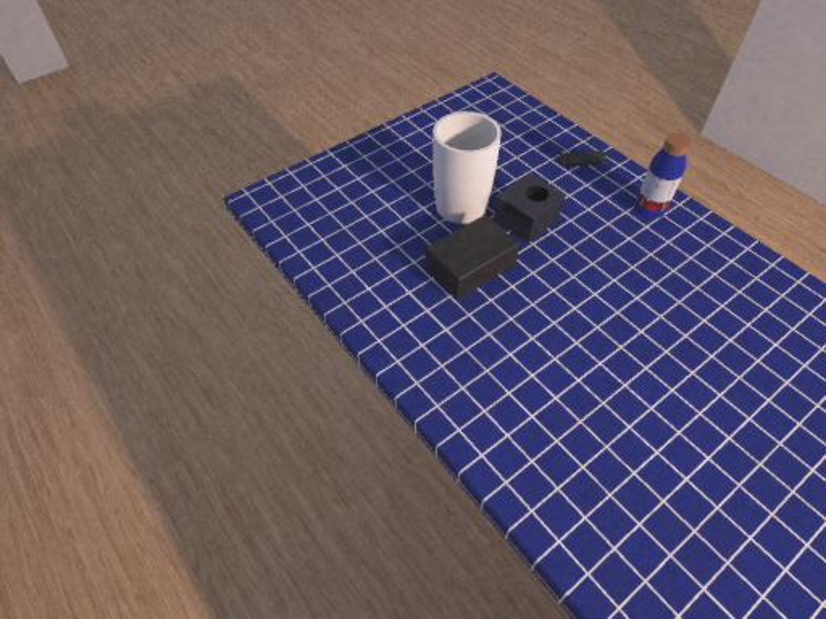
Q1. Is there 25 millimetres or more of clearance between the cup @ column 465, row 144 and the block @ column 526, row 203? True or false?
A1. false

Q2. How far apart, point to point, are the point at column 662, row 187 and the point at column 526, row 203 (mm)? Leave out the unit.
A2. 180

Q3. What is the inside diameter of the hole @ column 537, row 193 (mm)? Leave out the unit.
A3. 31

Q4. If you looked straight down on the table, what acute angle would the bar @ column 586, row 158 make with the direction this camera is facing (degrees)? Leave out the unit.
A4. 86

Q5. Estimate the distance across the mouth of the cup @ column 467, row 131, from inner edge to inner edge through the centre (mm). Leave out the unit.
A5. 75

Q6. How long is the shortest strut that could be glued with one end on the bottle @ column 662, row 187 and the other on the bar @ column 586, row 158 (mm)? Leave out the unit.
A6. 83

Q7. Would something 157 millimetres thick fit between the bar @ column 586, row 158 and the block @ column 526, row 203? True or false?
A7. false

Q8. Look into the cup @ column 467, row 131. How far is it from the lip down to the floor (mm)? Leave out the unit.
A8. 123

